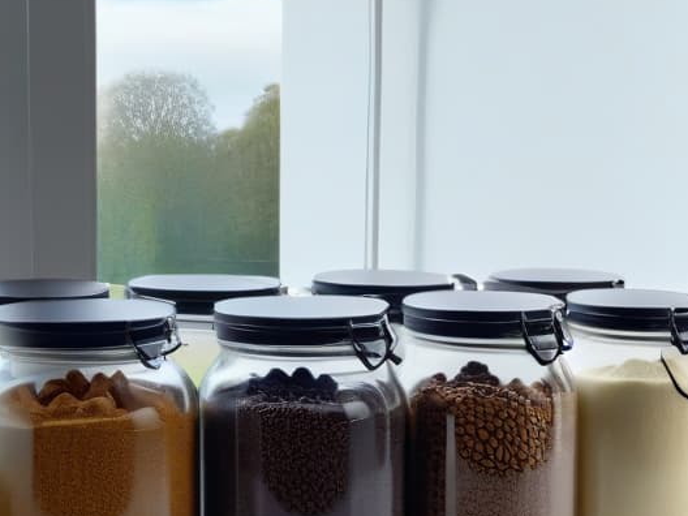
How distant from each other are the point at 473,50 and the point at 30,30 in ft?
2.79

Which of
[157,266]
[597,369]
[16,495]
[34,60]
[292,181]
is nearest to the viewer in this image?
[16,495]

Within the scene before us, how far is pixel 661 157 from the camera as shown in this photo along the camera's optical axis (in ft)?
5.03

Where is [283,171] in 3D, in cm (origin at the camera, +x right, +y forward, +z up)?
(-11, 213, 16)

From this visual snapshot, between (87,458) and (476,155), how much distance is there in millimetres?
1342

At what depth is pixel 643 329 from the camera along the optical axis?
0.90 metres

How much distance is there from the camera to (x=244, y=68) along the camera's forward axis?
2.02m

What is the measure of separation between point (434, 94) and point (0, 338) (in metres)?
1.42

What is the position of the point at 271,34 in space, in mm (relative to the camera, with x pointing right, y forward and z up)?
(-125, 2072, 391)

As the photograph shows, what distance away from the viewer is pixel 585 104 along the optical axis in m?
1.72

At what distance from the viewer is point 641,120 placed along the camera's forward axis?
1576 millimetres

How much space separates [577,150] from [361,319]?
1.00 meters

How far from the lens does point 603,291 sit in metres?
0.98

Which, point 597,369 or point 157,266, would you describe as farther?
point 157,266

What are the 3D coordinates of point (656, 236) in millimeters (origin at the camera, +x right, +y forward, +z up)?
(422, 1538, 30)

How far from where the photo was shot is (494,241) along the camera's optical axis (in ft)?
6.37

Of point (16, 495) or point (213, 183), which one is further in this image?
point (213, 183)

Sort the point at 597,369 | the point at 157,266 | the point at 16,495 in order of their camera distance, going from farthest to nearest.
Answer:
the point at 157,266 > the point at 597,369 > the point at 16,495

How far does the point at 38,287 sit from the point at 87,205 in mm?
411

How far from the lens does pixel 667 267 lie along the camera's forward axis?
151 cm

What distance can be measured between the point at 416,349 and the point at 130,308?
0.23 metres

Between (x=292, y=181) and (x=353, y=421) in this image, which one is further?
(x=292, y=181)

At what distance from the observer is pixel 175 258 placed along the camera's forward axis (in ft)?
6.12
